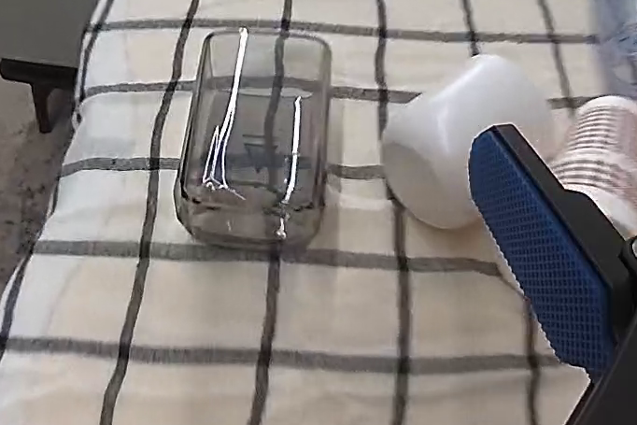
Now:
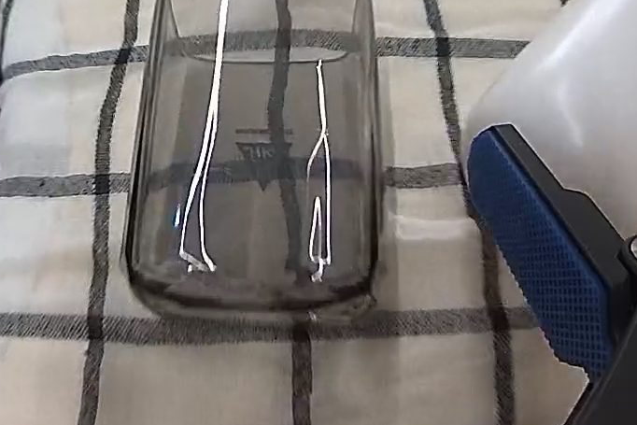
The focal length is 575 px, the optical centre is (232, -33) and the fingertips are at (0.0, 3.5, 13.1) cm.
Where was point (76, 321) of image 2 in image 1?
[132, 245]
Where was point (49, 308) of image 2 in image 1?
[114, 237]
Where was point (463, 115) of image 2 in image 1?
[391, 138]
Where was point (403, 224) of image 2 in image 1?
[344, 199]
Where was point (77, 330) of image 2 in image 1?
[132, 251]
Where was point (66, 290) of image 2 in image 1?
[127, 226]
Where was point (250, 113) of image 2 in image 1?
[253, 125]
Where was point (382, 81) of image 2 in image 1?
[334, 113]
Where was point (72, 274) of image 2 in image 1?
[131, 216]
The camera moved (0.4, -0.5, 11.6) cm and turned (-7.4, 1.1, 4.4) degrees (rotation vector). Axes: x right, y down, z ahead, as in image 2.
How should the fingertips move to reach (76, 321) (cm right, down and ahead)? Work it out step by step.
Same point in image 1: (132, 245)
Lens distortion: too large to triangulate
Depth by eye ≈ 14.6 cm
Right of the camera ≈ -4.7 cm
Down from the camera ≈ 10.8 cm
Offset = (right, down, depth) − fingertips = (-4.7, 10.8, 14.6) − (0.0, 3.5, 13.1) = (-4.7, 7.3, 1.5) cm
Between the fingers? no
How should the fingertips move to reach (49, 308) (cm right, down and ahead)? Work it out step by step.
Same point in image 1: (114, 237)
Lens distortion: too large to triangulate
Depth by eye ≈ 14.9 cm
Right of the camera ≈ -5.7 cm
Down from the camera ≈ 10.6 cm
Offset = (right, down, depth) − fingertips = (-5.7, 10.6, 14.9) − (0.0, 3.5, 13.1) = (-5.7, 7.1, 1.8) cm
Between the fingers? no
